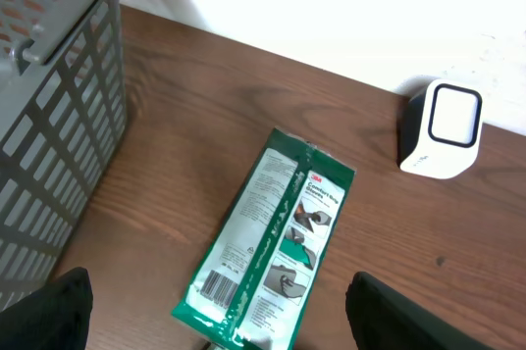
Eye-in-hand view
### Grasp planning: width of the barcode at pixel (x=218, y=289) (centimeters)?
3.5

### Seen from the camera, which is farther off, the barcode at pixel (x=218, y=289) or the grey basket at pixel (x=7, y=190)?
barcode

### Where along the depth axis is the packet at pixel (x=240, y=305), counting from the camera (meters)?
0.363

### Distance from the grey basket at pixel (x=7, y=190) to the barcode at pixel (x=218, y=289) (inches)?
9.6

